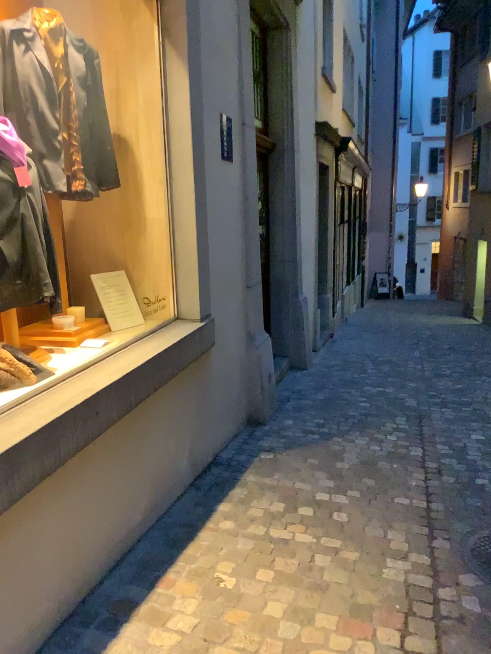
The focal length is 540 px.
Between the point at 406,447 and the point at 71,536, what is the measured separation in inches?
104

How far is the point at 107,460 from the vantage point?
2158 millimetres

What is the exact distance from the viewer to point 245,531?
2594mm

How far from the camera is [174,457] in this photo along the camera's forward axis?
113 inches

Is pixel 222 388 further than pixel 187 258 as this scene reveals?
Yes

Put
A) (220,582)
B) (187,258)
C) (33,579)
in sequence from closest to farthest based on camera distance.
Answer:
(33,579) → (220,582) → (187,258)

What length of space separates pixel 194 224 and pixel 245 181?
885mm

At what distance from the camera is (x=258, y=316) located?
14.7ft

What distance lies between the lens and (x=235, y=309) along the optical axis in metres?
3.84

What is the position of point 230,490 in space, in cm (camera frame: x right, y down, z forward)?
(-8, 96, 304)

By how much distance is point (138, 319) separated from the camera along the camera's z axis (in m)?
3.13

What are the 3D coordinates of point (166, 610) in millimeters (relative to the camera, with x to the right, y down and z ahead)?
(-288, 1071, 1994)

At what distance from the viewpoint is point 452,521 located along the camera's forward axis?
9.19ft

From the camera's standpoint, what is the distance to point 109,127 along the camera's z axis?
2992 mm

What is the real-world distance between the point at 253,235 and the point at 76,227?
1.56m

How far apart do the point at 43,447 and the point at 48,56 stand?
182 centimetres

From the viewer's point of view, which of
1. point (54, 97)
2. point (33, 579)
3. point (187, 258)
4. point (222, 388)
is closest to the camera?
point (33, 579)

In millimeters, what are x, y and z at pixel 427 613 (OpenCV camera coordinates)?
(693, 1115, 2057)

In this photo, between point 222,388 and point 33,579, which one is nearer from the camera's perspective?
point 33,579

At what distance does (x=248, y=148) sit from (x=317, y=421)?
7.24 feet

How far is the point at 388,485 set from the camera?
10.5 ft

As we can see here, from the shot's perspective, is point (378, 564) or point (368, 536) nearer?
point (378, 564)

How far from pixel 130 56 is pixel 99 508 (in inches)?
92.8
